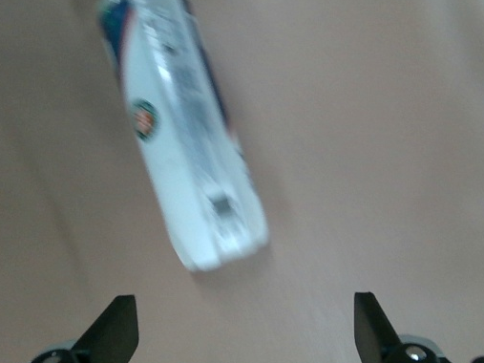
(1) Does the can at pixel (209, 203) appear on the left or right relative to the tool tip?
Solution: Left
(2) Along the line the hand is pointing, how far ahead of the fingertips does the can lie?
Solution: 110 millimetres
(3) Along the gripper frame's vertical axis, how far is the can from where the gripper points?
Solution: Up 19 millimetres
